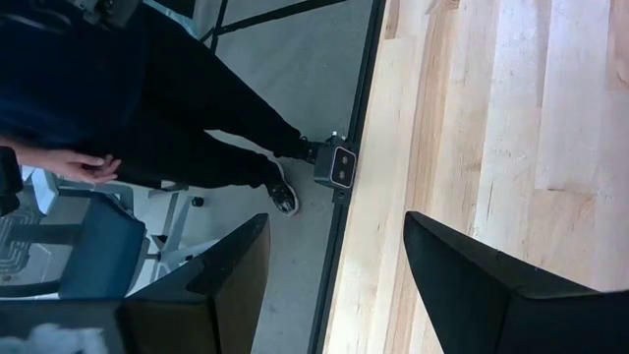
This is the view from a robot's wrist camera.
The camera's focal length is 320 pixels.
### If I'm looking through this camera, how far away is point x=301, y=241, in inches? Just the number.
47.6

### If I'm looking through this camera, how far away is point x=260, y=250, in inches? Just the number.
3.6

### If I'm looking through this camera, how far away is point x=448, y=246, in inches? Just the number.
3.0

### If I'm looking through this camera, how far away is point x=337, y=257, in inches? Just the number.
15.0

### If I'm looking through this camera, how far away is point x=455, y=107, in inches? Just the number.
13.5

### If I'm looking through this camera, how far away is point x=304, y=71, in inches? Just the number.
56.2

